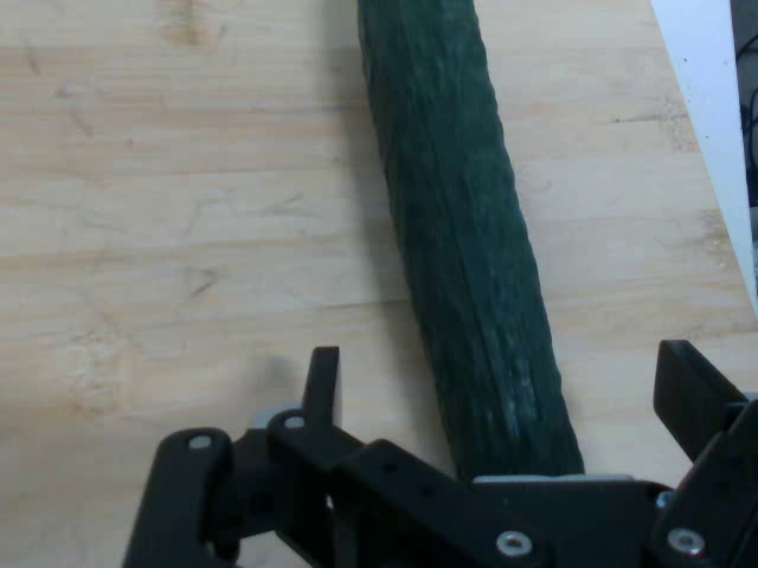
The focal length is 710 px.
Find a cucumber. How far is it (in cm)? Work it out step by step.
Location: (471, 277)
Edges: (400, 252), (524, 223)
Size in the image = sqrt((524 - 400)**2 + (252 - 223)**2) = 127 px
Real size ~ 3.5 cm
Depth = focal length * real size / size in the image = 710 * 3.5 / 127 = 19.6 cm
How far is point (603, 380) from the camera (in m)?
0.222
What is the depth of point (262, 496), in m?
0.134
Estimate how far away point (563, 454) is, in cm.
17.7
